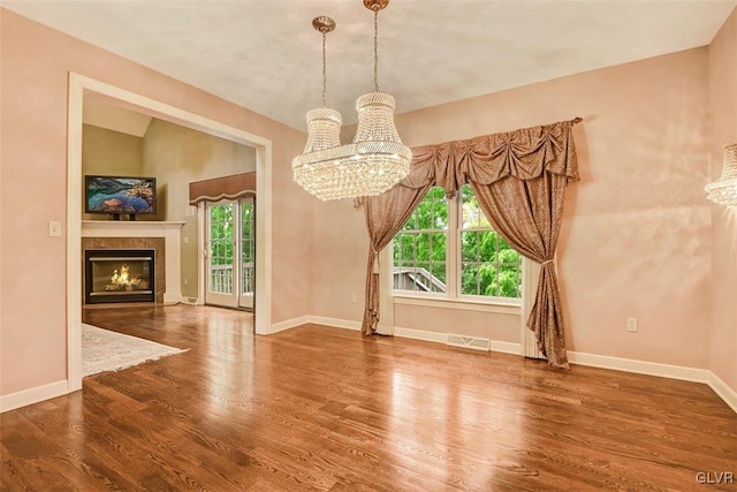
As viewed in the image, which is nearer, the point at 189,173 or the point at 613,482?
the point at 613,482

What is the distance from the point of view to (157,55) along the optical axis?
301 centimetres

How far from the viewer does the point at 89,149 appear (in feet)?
23.1

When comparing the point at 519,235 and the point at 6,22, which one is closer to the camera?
the point at 6,22

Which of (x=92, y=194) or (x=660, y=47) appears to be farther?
(x=92, y=194)

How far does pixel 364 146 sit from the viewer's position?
7.04 feet

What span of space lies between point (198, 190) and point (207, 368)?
4456mm

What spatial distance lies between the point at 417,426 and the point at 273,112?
12.4 ft

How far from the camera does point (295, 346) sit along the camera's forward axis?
3912 mm

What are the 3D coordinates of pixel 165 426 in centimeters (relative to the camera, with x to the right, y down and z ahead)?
(-128, 113, 217)

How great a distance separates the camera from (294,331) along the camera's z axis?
15.0 feet

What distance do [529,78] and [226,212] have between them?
17.7 ft

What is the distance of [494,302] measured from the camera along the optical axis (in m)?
3.81

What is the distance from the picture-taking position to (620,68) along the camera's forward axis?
3.17m

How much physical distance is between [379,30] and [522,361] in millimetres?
3246

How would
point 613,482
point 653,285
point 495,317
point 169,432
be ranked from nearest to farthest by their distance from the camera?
1. point 613,482
2. point 169,432
3. point 653,285
4. point 495,317

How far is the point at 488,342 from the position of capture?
12.4 feet

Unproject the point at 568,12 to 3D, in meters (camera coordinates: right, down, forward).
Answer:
(1.43, -1.67, 2.47)

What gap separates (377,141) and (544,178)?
2014 millimetres

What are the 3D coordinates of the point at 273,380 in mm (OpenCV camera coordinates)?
(-801, 1137, 2914)

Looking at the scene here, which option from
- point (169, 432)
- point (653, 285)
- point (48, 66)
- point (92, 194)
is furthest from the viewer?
point (92, 194)

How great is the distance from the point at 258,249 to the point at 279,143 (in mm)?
1436

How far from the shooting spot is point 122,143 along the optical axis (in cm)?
754
